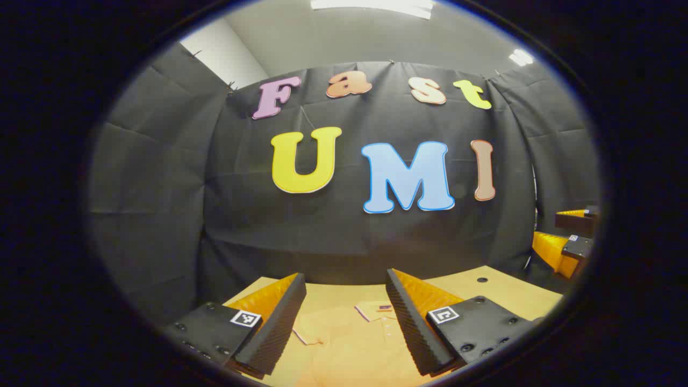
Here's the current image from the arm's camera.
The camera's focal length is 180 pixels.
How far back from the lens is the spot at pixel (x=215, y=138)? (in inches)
35.1 in
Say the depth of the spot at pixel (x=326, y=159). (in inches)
31.0 in
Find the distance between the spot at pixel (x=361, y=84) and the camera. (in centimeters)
84.0 cm
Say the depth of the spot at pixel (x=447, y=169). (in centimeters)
70.0 cm
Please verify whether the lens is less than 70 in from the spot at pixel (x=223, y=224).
yes
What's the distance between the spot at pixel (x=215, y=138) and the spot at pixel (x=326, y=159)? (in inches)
34.1 in
